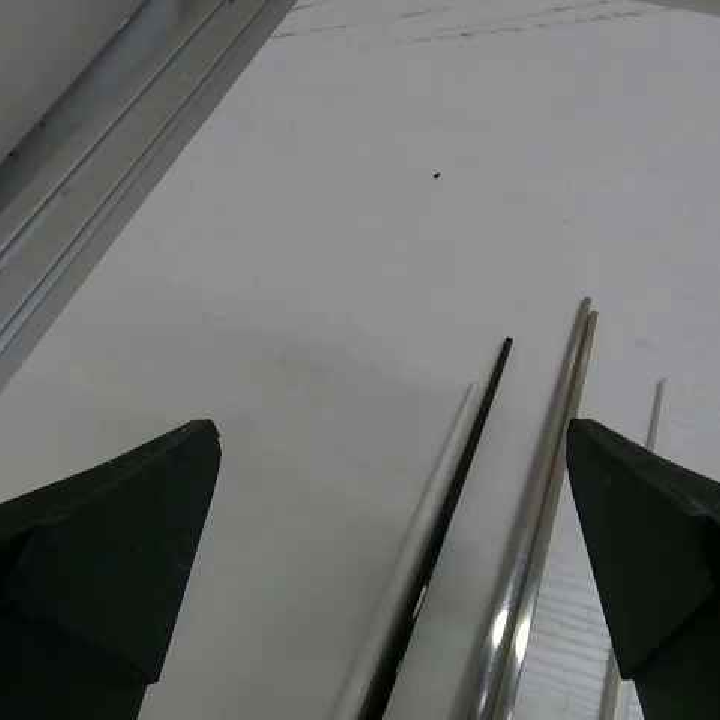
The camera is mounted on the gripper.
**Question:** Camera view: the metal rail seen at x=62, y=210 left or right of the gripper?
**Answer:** left

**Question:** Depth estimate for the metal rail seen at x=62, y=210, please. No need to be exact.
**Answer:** 12 inches

